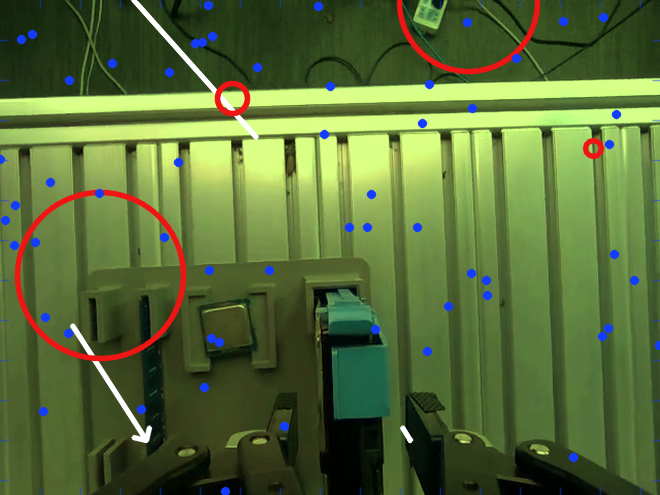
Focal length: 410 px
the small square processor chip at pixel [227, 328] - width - 3.5 cm.
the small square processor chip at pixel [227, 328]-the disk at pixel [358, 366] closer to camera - The disk.
